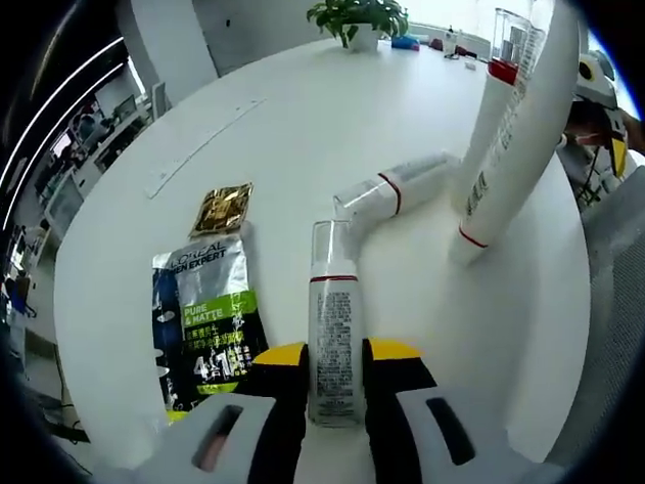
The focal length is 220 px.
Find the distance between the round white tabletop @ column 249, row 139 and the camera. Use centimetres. Roughly 26.9 cm.
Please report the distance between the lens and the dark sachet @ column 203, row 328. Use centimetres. Roughly 13.5 cm.
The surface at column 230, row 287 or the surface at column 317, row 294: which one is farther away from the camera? The surface at column 230, row 287.
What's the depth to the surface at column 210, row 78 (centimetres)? Roughly 185.9 cm.
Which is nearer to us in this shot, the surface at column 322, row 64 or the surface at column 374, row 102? The surface at column 374, row 102.
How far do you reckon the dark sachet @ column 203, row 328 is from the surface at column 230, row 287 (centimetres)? Roughly 4.0 cm.
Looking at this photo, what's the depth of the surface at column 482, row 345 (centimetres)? Roughly 10.4 cm.
